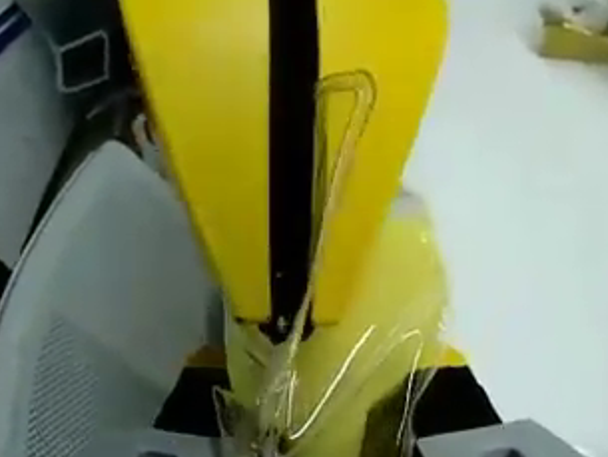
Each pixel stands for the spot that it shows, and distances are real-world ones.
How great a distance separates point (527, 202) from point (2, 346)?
0.450 m

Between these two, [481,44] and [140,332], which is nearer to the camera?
[140,332]

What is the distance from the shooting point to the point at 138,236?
323 mm

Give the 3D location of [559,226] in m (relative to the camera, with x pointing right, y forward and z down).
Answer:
(0.239, 0.347, 0.008)

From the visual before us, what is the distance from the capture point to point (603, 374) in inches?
10.01

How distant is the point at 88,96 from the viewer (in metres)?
1.917

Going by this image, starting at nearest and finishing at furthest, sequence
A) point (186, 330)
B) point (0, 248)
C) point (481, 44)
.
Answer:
1. point (186, 330)
2. point (481, 44)
3. point (0, 248)

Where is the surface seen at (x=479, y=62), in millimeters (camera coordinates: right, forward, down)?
(256, 539, -233)

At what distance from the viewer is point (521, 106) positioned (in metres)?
0.461

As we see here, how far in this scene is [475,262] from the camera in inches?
13.79

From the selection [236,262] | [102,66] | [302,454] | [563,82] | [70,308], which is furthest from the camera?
[102,66]

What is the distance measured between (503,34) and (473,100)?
207mm

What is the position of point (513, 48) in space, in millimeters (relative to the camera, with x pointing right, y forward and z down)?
(325, 549, -266)

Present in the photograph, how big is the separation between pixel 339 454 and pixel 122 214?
288 millimetres

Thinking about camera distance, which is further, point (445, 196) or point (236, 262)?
point (445, 196)

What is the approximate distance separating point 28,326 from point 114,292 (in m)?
0.077

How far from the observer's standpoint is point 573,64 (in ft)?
1.625

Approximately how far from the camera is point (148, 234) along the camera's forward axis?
13.08 inches

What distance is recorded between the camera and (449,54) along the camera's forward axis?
22.33 inches

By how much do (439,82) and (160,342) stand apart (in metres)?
0.464

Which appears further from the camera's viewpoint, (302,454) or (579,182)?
(579,182)

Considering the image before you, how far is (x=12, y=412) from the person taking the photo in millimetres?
201

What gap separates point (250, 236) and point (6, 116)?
195.0cm
